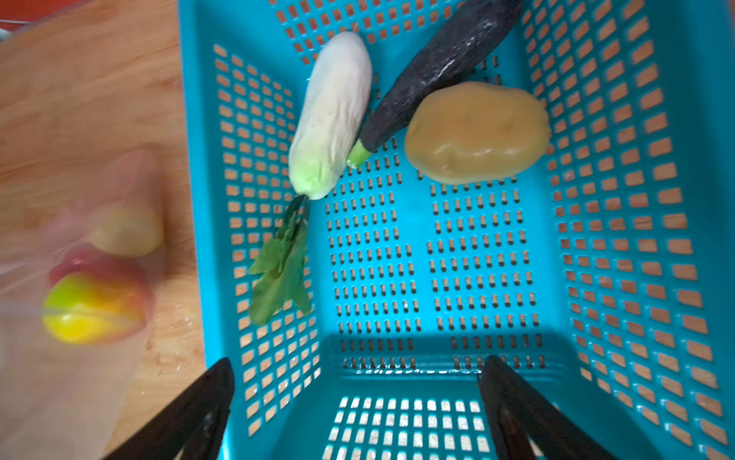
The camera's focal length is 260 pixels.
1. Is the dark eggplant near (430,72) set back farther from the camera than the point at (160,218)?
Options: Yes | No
No
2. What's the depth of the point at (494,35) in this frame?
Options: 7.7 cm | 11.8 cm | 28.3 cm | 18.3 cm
18.3 cm
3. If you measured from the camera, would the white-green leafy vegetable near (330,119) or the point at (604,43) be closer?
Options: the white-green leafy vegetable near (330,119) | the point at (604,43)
the point at (604,43)
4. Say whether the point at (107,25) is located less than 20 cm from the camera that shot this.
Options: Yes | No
No
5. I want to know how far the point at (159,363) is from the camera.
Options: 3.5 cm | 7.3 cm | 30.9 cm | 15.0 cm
30.9 cm
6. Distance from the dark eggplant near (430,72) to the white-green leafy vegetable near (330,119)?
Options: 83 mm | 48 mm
83 mm
